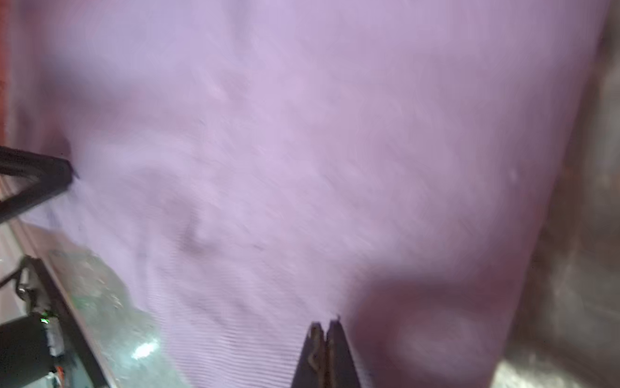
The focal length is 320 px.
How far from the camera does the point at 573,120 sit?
79mm

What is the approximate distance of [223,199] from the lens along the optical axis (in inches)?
4.99

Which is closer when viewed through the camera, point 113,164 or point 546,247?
point 546,247

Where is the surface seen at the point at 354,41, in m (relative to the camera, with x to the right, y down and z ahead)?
(0.013, -0.040, 0.085)

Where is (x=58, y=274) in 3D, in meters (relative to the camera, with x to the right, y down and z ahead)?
(-0.286, 0.083, 0.377)

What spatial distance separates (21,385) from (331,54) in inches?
16.58

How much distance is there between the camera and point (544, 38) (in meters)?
0.073

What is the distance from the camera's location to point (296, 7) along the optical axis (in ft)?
0.309

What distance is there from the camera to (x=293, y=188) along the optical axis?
0.106m

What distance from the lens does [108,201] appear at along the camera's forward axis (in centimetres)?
19.5

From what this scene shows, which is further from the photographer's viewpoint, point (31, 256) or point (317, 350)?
point (31, 256)

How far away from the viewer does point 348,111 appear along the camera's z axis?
0.090 metres

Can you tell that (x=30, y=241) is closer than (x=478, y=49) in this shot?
No

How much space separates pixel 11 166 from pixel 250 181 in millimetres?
155

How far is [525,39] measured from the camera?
72mm

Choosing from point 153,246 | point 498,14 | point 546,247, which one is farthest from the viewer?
point 153,246

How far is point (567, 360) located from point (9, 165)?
0.260 metres

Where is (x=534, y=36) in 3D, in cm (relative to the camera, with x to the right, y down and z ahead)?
(5.5, -3.6, 7.2)

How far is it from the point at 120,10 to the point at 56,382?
38.7 centimetres

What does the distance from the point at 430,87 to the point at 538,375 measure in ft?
0.287

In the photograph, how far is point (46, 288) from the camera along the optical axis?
0.380 meters

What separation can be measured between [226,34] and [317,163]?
5.8 centimetres

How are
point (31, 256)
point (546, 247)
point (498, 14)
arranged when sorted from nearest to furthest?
point (498, 14)
point (546, 247)
point (31, 256)
